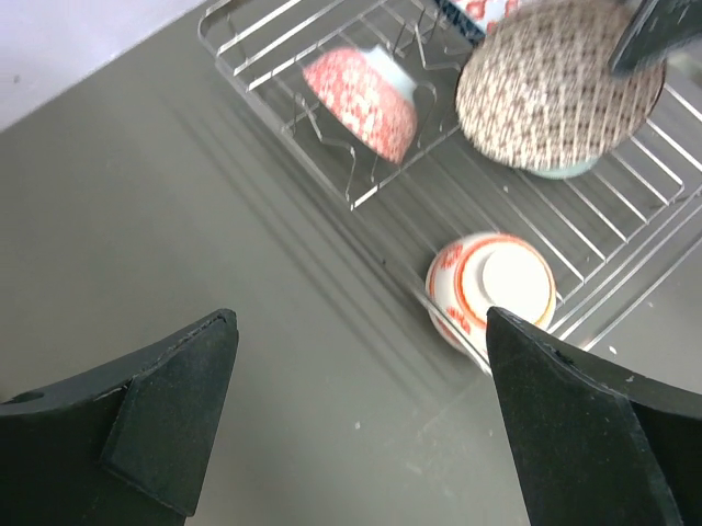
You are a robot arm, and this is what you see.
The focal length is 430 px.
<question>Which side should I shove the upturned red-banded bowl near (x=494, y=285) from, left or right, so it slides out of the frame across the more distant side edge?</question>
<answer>right</answer>
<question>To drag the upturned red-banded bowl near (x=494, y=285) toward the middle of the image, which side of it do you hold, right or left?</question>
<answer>left</answer>
